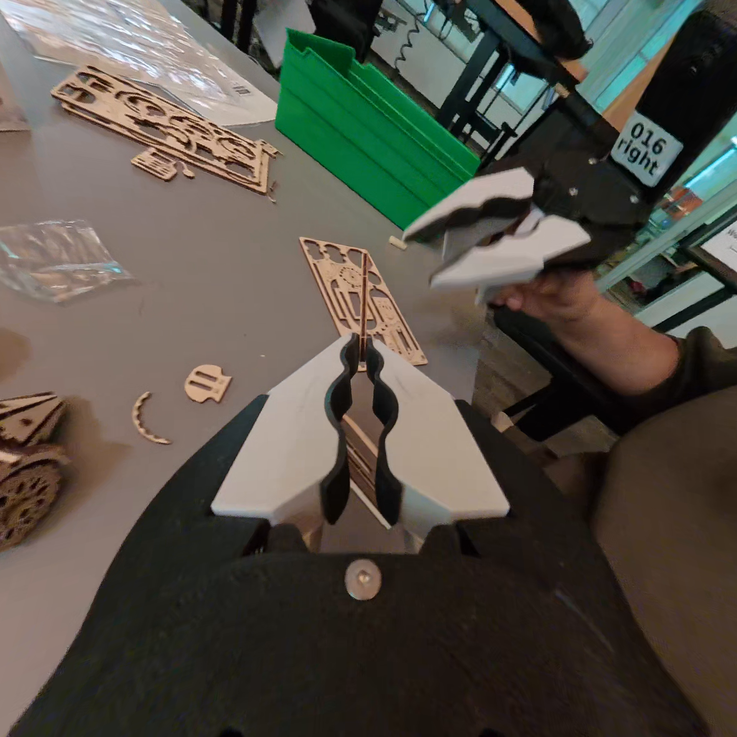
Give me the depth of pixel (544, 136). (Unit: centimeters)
Around 188.6 centimeters.
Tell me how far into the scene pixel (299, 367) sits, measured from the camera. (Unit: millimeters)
Around 237 millimeters.
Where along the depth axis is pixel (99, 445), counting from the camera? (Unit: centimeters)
Around 15.1 centimeters.
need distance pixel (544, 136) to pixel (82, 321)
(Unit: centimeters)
Around 252.6 centimeters.
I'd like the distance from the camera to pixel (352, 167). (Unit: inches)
Around 17.1 inches.
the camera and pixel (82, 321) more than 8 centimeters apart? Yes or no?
Yes.
